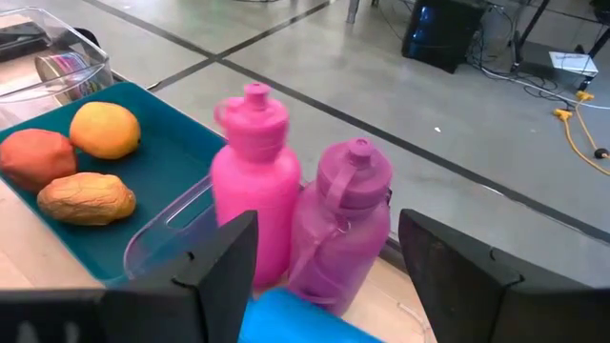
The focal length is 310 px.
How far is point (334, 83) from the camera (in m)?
2.166
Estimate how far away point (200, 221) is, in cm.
29.4
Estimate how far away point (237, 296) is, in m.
0.082
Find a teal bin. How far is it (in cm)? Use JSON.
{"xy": [159, 171], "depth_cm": 40.5}
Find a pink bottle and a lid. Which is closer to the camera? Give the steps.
Pink bottle: at (254, 163), depth ≈ 20.9 cm
Lid: at (355, 167), depth ≈ 17.9 cm
Depths: 17.9 < 20.9
Closer: lid
